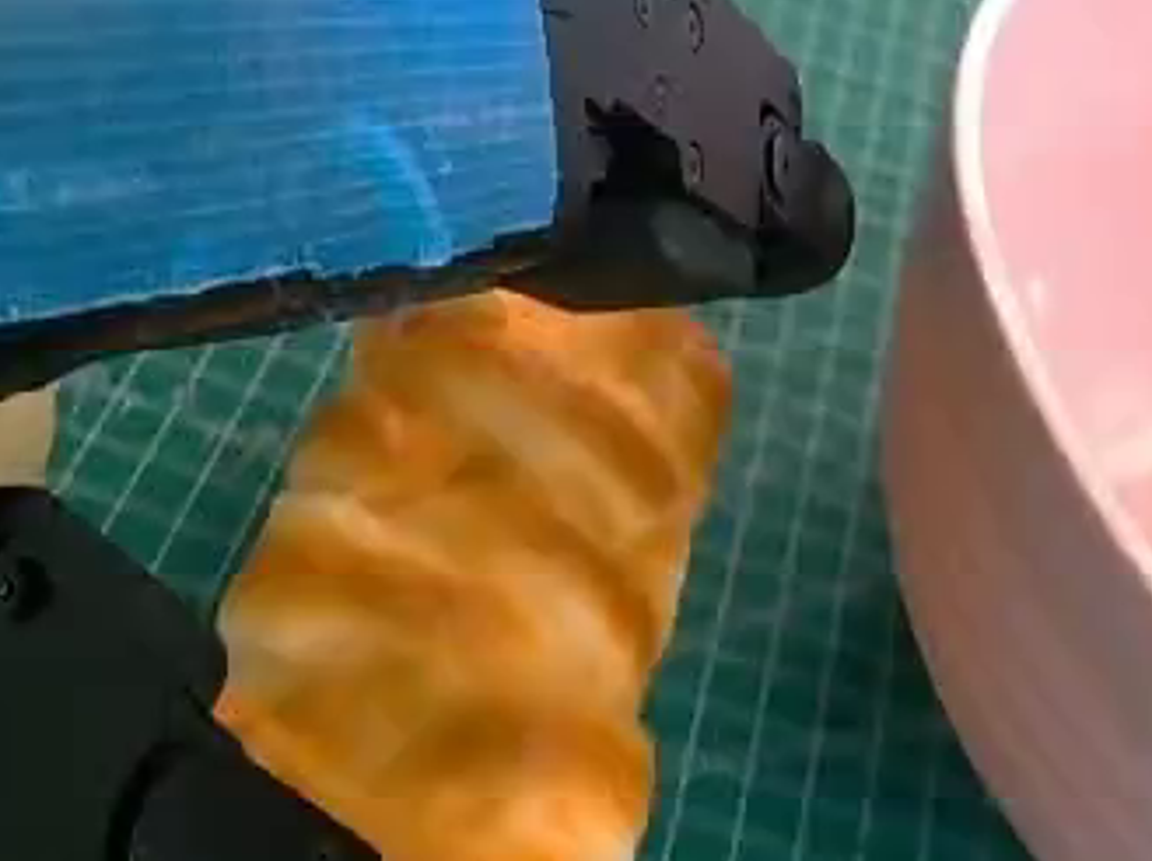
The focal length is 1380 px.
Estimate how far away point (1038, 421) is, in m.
0.140
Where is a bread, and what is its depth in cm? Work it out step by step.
Location: (477, 607)
Opposite edges: (225, 595), (651, 680)
Size in the image = √((651 − 225)² + (680 − 595)²) = 434 px
True size ≈ 5.5 cm
Depth = focal length × true size / size in the image = 1380 × 5.5 / 434 = 17.5 cm
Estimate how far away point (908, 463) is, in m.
0.178
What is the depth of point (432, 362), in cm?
18.7
